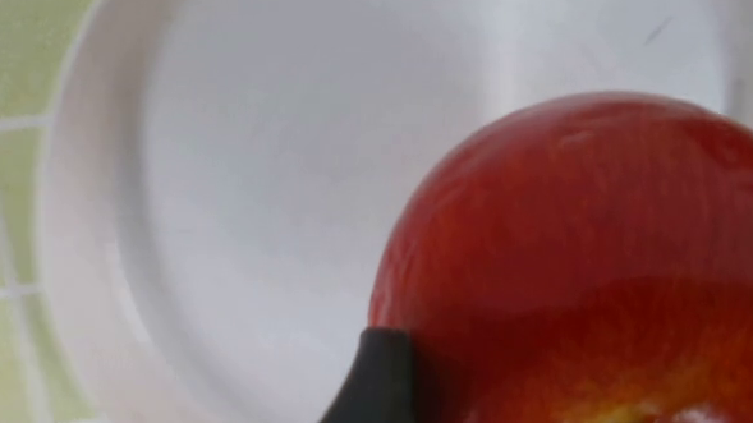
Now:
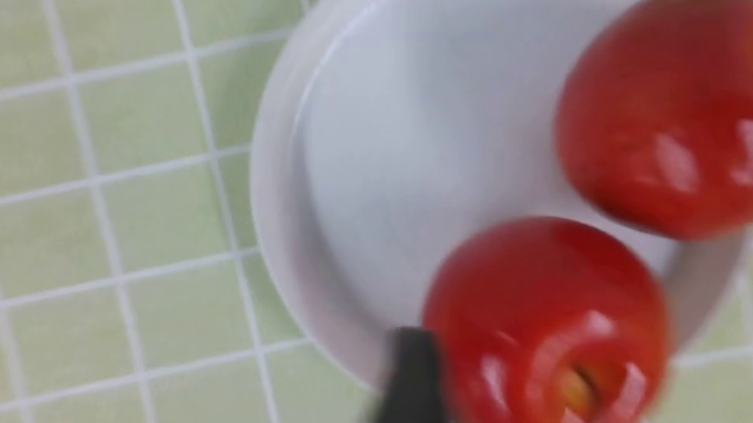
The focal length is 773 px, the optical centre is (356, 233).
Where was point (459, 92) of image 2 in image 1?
[414, 60]
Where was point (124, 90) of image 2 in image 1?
out of view
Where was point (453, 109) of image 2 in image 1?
[399, 86]
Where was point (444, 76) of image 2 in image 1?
[393, 29]
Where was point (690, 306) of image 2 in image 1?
hidden
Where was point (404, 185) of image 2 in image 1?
[307, 201]
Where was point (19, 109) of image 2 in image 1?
out of view
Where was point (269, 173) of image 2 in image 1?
[72, 180]
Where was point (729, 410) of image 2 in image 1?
out of view
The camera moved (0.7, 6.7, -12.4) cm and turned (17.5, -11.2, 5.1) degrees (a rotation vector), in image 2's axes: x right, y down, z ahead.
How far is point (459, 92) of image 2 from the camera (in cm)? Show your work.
Same point in image 1: (414, 60)
Lens distortion: small
With the camera's turn undone = (414, 60) rotated by (-17.5, 11.2, -5.1) degrees = (563, 286)
Parallax in y = 286 − 92 = 194 px
Pixels from centre = 286 − 233 = 53 px
Depth = (focal length × move down − pixels from centre × move ahead) / parallax = (773 × 6.7 − 53 × (-12.4)) / 194 = (5179.1 − (-657.2)) / 194 = 5836.3 / 194 = 30.1 cm
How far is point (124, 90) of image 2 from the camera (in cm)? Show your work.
Same point in image 1: out of view, so can't triangulate
Depth by eye ≈ 30.7 cm
